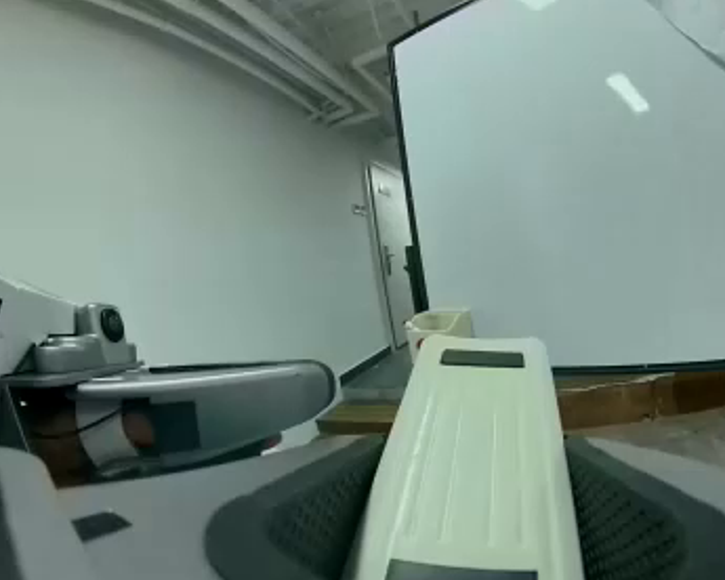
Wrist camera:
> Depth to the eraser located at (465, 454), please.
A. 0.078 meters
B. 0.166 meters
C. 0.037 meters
A.
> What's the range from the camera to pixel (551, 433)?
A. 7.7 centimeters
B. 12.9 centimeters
A.
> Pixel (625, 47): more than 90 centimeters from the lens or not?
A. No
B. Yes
A.
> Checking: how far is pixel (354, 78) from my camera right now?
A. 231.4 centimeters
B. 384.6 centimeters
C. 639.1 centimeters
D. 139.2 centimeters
A.
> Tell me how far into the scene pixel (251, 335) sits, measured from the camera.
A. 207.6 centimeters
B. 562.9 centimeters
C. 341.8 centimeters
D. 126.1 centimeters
A.
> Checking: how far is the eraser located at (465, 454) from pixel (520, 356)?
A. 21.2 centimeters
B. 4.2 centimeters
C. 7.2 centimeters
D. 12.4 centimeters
B.
